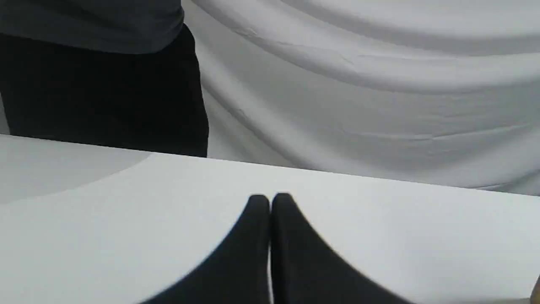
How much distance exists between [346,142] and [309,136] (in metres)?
0.123

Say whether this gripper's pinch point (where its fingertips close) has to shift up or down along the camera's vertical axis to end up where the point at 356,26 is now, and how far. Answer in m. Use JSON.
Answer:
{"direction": "up", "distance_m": 0.314}

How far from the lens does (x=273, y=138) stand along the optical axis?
49.71 inches

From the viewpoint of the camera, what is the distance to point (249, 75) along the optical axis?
3.926 feet

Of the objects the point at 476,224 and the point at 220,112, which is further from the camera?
the point at 220,112

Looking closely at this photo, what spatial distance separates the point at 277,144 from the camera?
1.268m

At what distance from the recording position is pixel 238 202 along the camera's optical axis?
1.898 ft

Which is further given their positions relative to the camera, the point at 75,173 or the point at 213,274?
the point at 75,173

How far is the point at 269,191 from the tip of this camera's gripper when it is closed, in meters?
0.498

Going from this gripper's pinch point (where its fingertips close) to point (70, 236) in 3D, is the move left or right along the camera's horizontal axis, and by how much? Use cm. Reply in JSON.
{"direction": "left", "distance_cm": 24.4}

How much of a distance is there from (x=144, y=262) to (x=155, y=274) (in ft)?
0.079

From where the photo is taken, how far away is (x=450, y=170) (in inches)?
49.83

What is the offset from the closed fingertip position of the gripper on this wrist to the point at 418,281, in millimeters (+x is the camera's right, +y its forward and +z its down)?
(174, 320, 146)

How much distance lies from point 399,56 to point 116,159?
2.593 ft

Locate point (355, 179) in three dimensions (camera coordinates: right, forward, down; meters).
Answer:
(0.162, 0.684, 0.089)

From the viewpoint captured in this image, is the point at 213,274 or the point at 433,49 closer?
the point at 213,274

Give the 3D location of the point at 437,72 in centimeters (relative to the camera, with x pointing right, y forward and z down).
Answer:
(48.3, 107.6, -16.0)

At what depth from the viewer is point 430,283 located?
44.0cm

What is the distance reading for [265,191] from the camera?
2.014ft

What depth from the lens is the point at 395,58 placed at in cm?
107.1

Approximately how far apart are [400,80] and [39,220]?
0.949m

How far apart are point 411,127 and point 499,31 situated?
13.67 inches

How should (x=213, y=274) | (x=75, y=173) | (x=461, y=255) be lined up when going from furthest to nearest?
(x=75, y=173), (x=461, y=255), (x=213, y=274)

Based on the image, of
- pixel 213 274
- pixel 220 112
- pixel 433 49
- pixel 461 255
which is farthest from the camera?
pixel 220 112

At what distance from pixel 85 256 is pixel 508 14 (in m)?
1.086

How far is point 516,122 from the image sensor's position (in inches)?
45.43

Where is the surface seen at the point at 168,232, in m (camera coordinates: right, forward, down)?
(-0.127, 0.501, 0.135)
